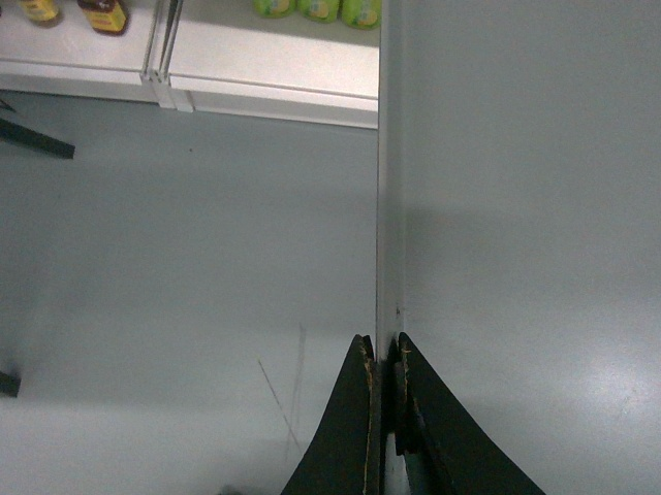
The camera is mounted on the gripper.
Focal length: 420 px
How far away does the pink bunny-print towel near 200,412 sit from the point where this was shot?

No pink bunny-print towel in view.

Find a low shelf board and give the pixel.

259,76

